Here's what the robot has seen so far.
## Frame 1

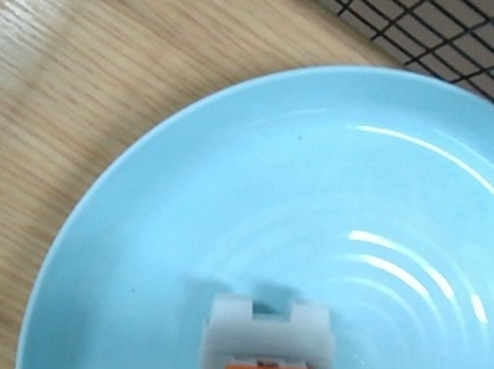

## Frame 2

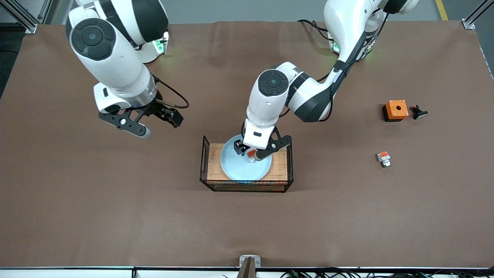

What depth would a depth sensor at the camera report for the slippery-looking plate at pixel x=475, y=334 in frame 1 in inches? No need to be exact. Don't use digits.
seven inches

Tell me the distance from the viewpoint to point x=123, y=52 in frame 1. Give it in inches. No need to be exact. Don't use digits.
seven inches

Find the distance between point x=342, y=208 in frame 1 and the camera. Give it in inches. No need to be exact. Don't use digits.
seven inches

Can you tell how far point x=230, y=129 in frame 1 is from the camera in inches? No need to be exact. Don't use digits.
seven inches

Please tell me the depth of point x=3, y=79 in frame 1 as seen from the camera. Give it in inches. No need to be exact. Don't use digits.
seven inches

